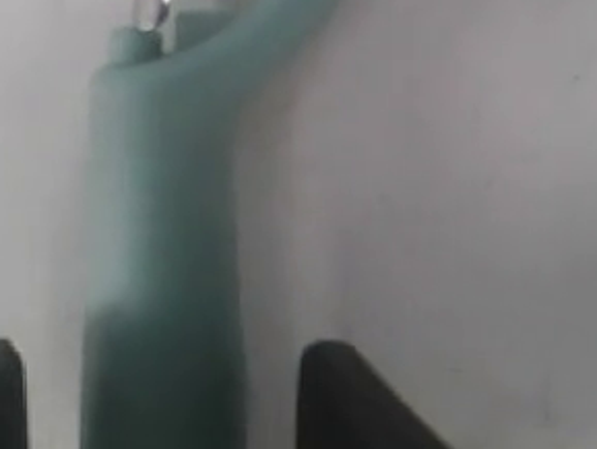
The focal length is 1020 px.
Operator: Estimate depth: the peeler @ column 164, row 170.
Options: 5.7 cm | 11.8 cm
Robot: 11.8 cm
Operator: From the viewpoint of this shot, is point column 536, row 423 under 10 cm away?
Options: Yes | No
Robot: No
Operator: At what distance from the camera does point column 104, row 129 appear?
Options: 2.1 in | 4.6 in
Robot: 4.6 in
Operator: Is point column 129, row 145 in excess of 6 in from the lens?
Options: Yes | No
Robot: No
